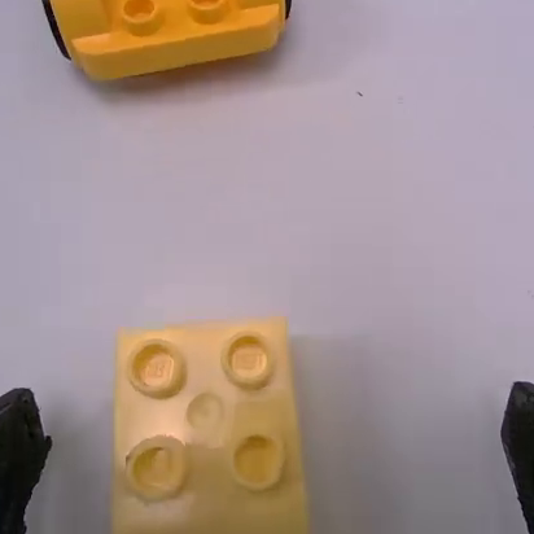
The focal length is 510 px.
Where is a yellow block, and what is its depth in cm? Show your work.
Position in the image: (206, 455)
Opposite edges: (114, 426), (297, 426)
Apparent size = 297 - 114 = 183 px
Actual size: about 3.1 cm
Distance = focal length * actual size / apparent size = 510 * 3.1 / 183 = 8.6 cm
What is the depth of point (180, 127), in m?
0.134
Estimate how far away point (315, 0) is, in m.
0.153
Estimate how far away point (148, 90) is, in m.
0.139
